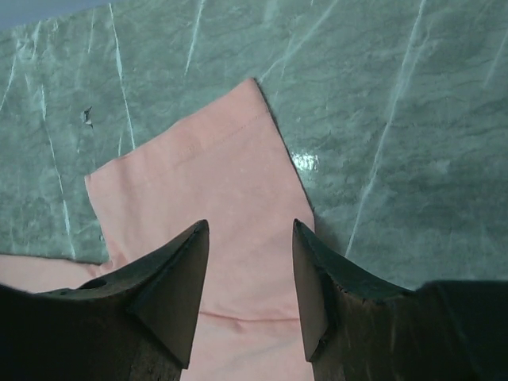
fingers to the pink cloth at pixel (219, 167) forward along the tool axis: 7.8cm
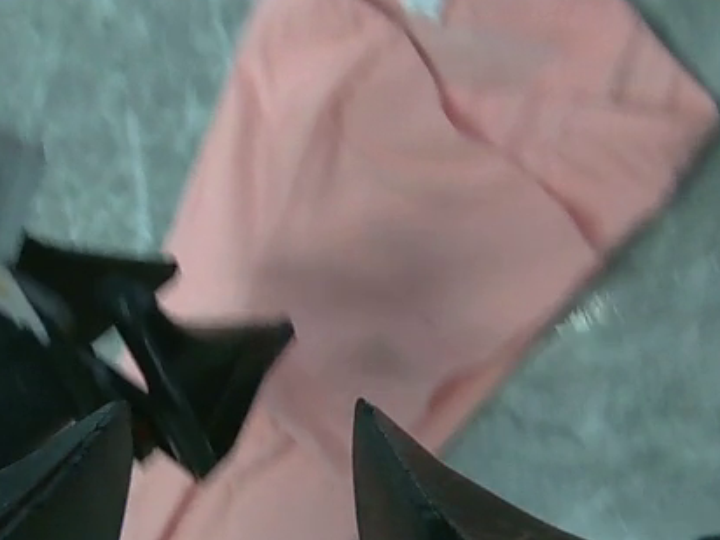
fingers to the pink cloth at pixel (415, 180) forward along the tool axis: 20.9cm
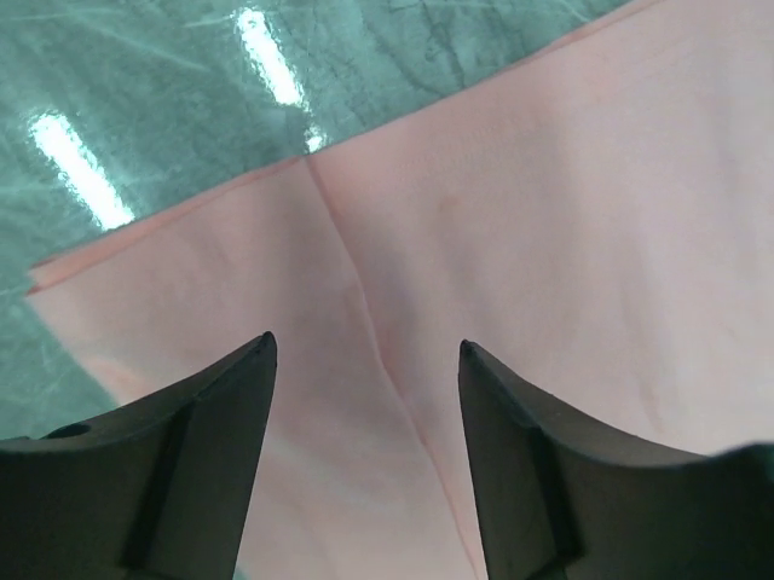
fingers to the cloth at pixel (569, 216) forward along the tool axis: 8.2cm
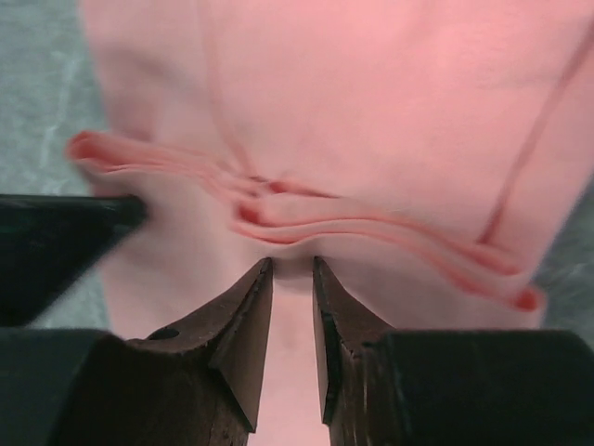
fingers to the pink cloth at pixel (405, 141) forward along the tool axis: 1.4cm
